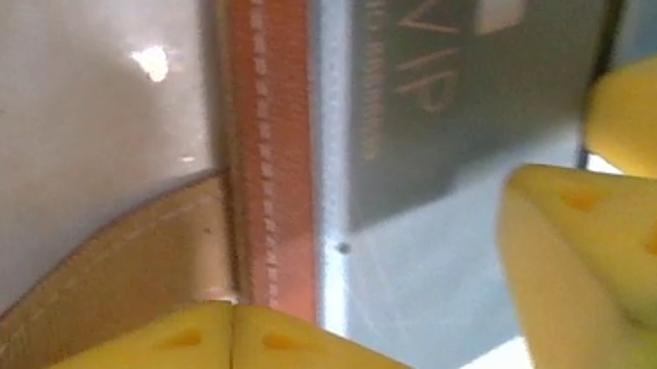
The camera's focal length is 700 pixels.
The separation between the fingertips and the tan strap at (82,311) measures 2.1 centimeters.
